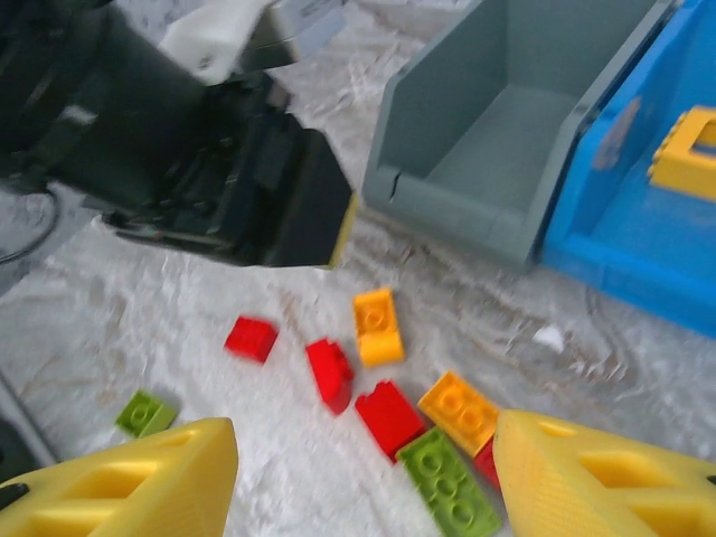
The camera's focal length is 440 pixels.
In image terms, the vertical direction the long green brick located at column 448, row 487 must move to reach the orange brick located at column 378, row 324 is up.
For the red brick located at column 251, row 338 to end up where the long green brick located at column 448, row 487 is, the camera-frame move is 14.0cm to the right, 7.3cm down and 9.6cm back.
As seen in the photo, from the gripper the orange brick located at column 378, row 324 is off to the right.
